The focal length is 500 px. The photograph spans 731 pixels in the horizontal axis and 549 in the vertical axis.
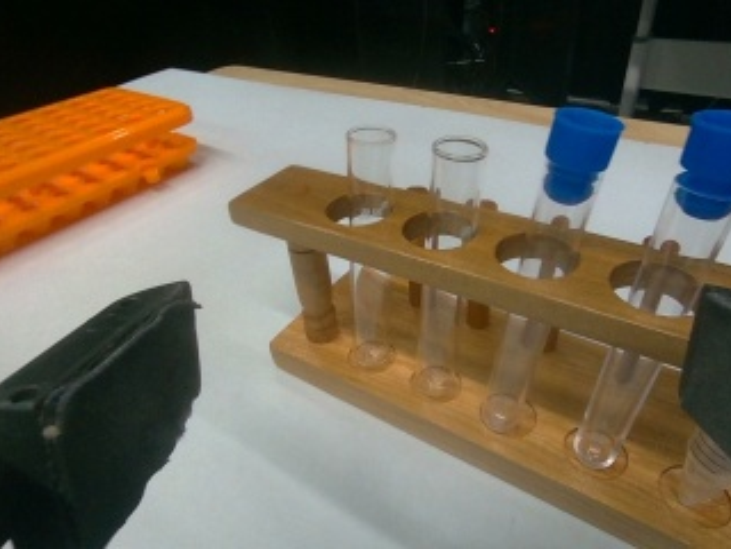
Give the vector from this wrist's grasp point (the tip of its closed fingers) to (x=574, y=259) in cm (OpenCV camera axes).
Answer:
(4.1, -1.0, 1.7)

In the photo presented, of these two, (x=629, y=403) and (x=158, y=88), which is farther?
(x=158, y=88)

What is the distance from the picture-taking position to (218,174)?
397mm

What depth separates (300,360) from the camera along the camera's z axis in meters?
0.211

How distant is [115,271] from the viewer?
0.304 meters

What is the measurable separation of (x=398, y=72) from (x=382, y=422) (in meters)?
1.555

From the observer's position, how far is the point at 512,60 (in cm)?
204.0

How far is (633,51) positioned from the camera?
4.738ft

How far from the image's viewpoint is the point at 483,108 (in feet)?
1.686

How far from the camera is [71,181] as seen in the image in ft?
1.160

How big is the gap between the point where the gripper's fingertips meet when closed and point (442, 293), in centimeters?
4.7

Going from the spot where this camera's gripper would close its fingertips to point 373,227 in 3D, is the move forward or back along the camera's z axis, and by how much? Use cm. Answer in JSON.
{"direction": "forward", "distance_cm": 4.1}

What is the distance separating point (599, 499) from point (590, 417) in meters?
0.026

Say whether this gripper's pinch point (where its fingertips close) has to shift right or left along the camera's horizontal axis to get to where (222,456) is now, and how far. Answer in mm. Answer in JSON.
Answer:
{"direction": "left", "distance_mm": 69}

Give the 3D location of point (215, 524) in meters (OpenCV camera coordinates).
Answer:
(-0.051, 0.086, 0.172)

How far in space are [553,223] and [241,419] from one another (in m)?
0.147

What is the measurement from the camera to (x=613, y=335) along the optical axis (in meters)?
0.116

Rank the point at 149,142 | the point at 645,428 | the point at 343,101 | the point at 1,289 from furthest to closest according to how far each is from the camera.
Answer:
the point at 343,101
the point at 149,142
the point at 1,289
the point at 645,428

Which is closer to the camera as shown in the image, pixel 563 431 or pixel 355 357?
pixel 563 431

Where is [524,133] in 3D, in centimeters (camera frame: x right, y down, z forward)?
(13.2, -11.6, 40.4)

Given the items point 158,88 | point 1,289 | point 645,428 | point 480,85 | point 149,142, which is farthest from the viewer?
point 480,85

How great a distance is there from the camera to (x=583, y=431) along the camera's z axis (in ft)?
0.506

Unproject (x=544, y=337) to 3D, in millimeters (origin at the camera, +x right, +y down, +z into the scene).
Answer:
(52, 18, 143)

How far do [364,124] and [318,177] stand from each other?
0.287 m

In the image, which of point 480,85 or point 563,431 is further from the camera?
point 480,85

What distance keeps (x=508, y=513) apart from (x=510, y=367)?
0.051m

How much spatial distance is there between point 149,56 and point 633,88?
140.3 cm
